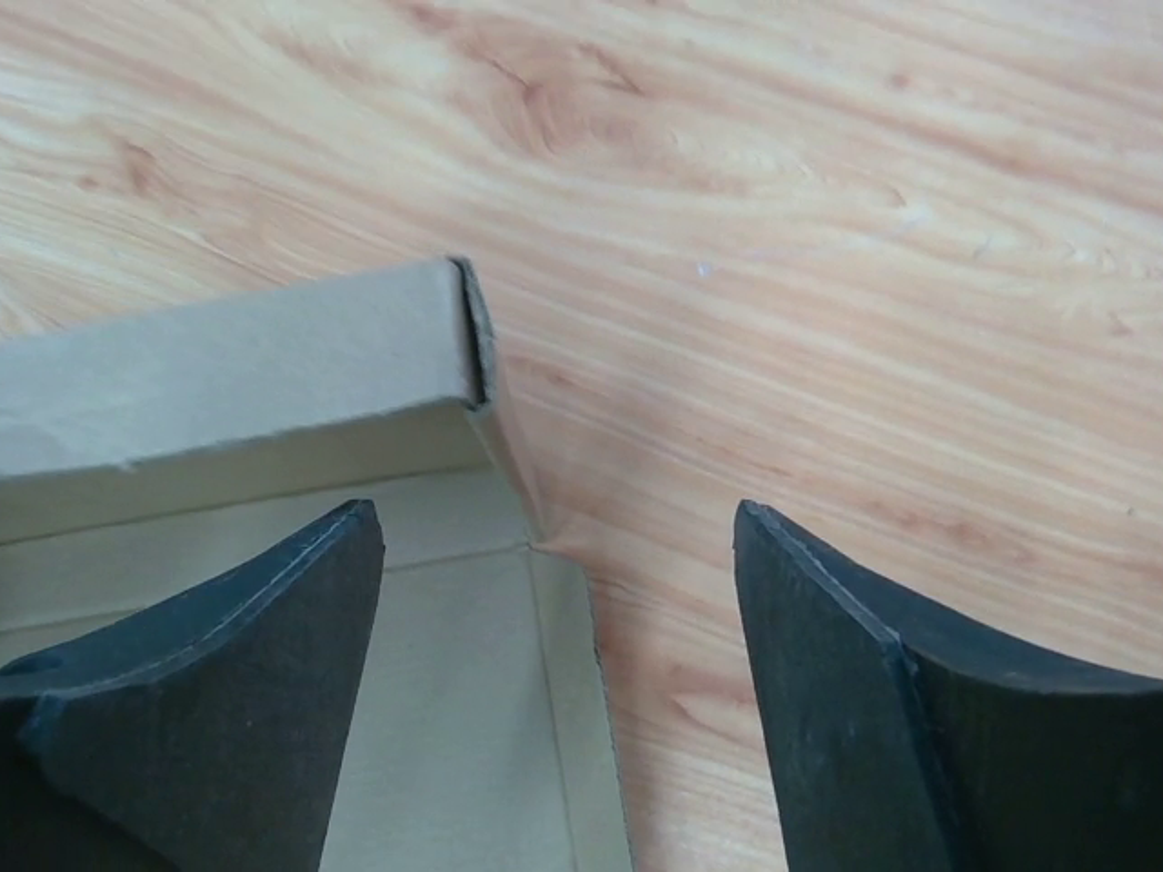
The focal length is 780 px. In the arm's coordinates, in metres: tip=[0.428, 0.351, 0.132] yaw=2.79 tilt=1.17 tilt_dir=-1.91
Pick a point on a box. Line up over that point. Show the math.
Box: pixel (42, 476)
Going straight down, the gripper lands at: (555, 585)
Offset right in the image ≈ -0.084 m
Offset up in the image ≈ 0.005 m
Image right, in the arm's axes = (cos(yaw), sin(yaw)) = (cos(2.79), sin(2.79)) = (-0.939, 0.344)
Image up, in the arm's axes = (-sin(yaw), cos(yaw)) = (-0.344, -0.939)
Move = offset right × image right + offset up × image up = -0.084 × (-0.939, 0.344) + 0.005 × (-0.344, -0.939) = (0.077, -0.034) m
New position = tip + move = (0.428, 0.351) + (0.077, -0.034) = (0.505, 0.317) m
Distance to move = √(0.077² + (-0.034)²) = 0.084 m
Already lined up (within 0.02 m)? 0.084 ≥ 0.02, so no
